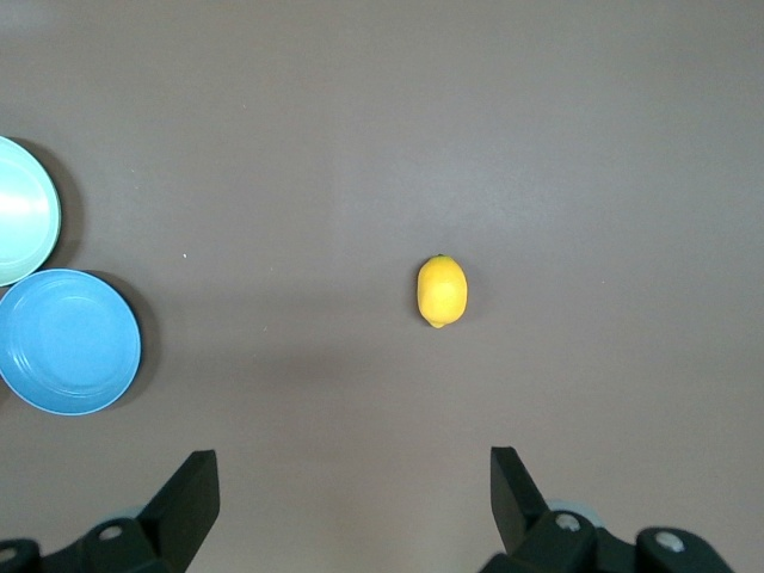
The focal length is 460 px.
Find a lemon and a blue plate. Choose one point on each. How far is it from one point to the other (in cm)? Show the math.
Lemon: at (442, 287), depth ≈ 56.0 cm
Blue plate: at (69, 337), depth ≈ 61.9 cm
Gap across the image ≈ 50.0 cm
Depth gap = 61.9 − 56.0 = 5.9 cm
Total distance = √(gap across the image² + depth gap²) = √(50.0² + 5.9²) = 50.3 cm
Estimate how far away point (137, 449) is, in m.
0.644
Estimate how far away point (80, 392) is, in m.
0.624
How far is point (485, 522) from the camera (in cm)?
64.9
